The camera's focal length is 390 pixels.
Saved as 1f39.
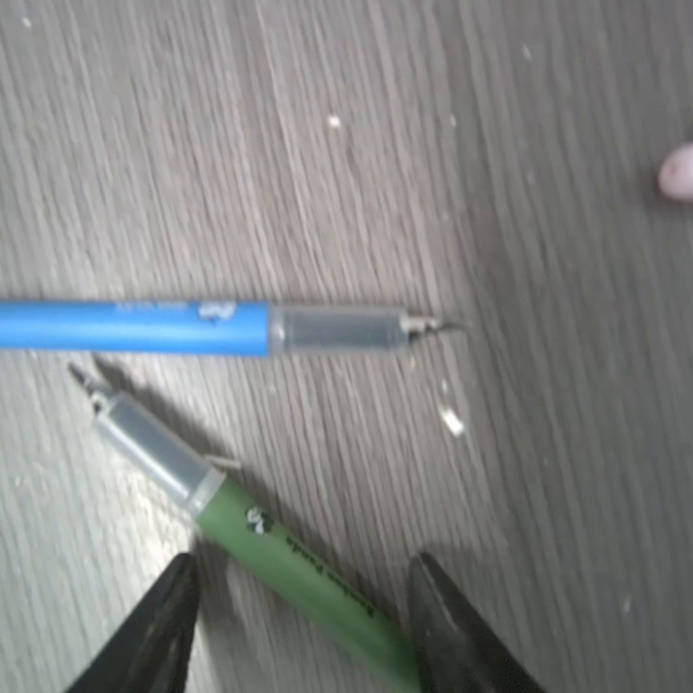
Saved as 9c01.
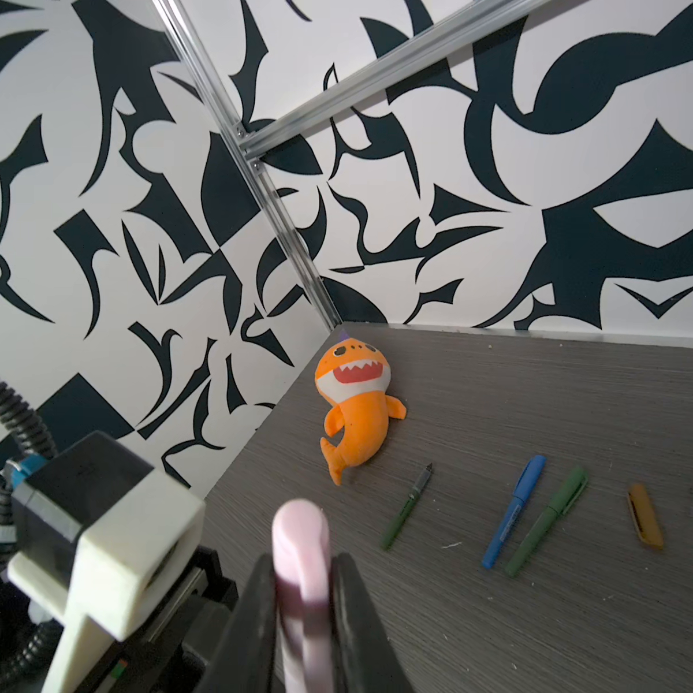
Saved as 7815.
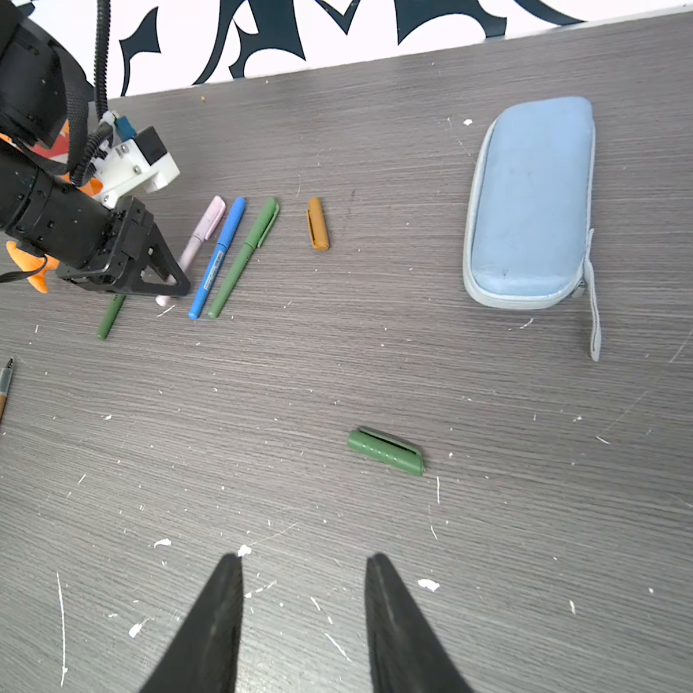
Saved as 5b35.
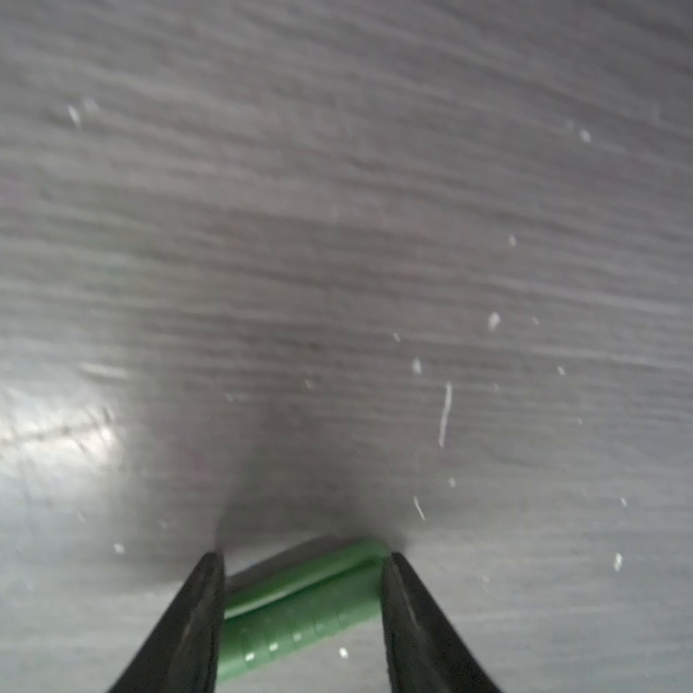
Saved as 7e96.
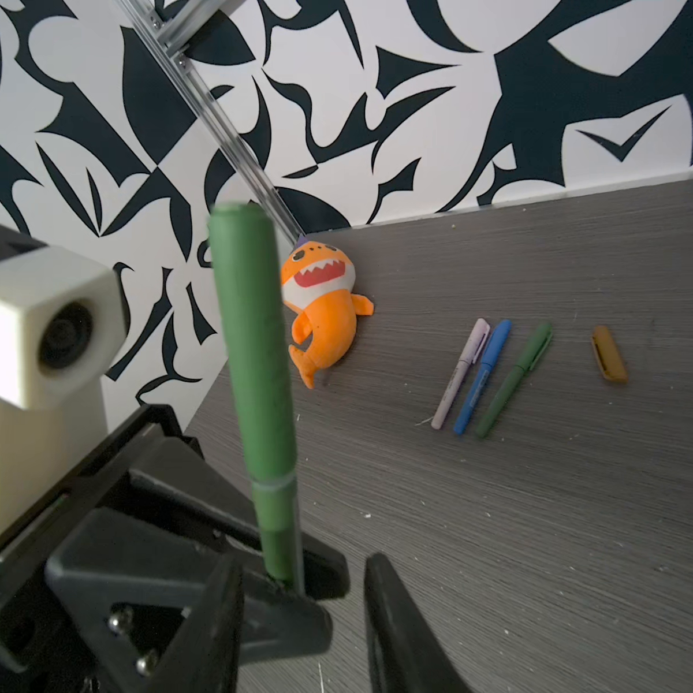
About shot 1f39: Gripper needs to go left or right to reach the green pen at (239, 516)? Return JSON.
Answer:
{"answer": "left"}
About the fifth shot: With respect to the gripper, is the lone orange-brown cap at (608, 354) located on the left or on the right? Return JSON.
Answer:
{"answer": "right"}
